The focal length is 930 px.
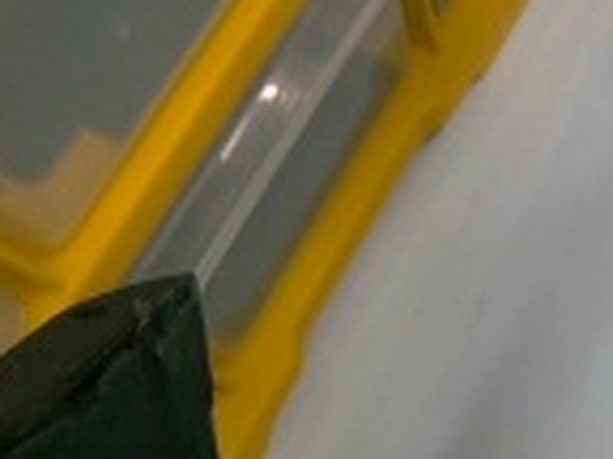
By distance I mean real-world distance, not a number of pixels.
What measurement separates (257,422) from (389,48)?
115mm

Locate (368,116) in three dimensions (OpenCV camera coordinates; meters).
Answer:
(0.019, -0.034, 0.284)

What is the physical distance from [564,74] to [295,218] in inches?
4.27

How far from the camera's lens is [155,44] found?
0.187 metres

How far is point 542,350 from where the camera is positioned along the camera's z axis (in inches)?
10.93

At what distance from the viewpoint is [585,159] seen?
0.972 ft

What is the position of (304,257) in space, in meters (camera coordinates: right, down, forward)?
(0.001, 0.008, 0.281)

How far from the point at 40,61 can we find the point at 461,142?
170 millimetres

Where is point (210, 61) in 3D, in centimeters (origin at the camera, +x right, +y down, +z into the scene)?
(-1.8, -3.4, 19.9)

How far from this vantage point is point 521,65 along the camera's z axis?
1.029ft

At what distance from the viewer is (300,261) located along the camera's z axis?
0.280 m

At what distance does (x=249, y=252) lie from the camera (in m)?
0.256

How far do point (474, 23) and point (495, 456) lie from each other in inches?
5.40

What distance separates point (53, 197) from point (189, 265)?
3.6 cm

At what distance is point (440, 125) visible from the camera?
0.307m

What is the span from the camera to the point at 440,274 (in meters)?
0.294

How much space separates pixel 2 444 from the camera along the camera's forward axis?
70 millimetres

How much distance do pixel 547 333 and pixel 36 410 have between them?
0.742ft
